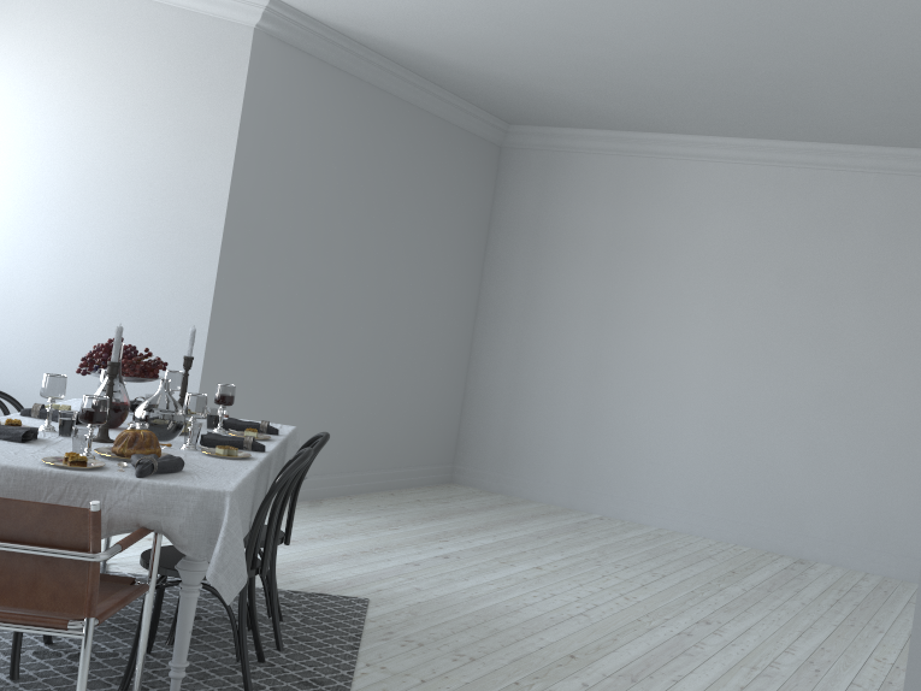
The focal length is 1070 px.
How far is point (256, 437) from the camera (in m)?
4.652
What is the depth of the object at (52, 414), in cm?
430.1
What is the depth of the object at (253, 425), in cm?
489.1
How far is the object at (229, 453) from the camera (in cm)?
405.1
